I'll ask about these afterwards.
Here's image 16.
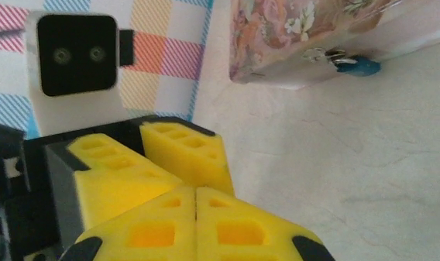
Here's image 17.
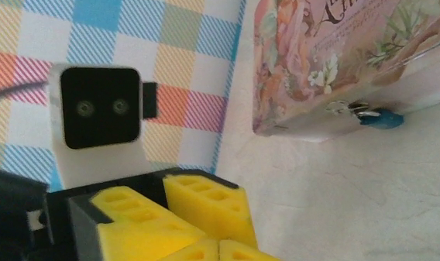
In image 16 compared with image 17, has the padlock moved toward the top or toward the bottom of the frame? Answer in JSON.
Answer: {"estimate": "toward the top"}
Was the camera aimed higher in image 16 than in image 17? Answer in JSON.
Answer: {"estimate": "no"}
